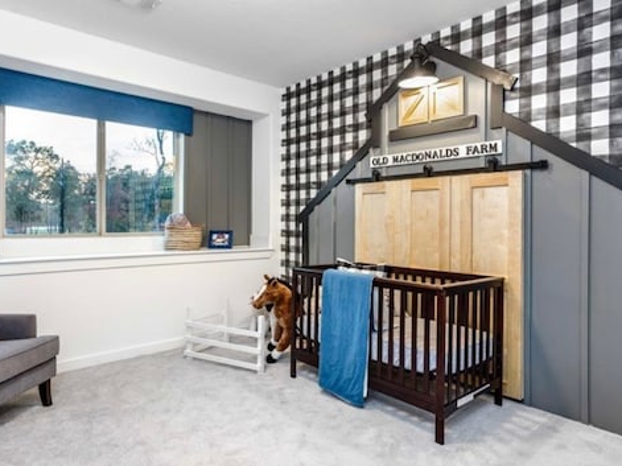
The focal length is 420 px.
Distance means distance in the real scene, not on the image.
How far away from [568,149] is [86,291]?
3536mm

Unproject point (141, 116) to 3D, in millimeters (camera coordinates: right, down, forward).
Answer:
(-1508, -1049, 3959)

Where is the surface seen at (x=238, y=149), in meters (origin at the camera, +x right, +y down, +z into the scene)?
(-0.77, -0.91, 4.67)

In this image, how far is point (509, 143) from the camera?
254 centimetres

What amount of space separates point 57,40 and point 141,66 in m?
0.59

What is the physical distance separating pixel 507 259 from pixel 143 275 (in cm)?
291

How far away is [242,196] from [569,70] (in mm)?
3333

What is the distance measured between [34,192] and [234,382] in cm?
227

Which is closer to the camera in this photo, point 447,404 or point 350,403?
point 447,404

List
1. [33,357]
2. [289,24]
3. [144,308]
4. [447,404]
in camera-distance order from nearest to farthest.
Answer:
1. [447,404]
2. [33,357]
3. [289,24]
4. [144,308]

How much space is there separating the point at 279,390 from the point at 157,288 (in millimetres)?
1573

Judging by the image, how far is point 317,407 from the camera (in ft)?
8.41

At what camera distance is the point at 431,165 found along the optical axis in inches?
118

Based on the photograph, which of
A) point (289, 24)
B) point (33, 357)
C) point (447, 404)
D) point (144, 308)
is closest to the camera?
point (447, 404)

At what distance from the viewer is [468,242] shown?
272 cm

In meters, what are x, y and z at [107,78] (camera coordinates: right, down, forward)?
(-1.59, -1.22, 3.49)

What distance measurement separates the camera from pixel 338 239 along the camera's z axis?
150 inches

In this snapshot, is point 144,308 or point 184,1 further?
point 144,308

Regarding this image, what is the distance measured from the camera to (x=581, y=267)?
2.22 metres

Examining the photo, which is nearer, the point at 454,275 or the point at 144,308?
the point at 454,275

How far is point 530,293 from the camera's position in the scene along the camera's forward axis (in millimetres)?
2444

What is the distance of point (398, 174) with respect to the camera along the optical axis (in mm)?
3253

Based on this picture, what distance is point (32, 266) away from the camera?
3226mm
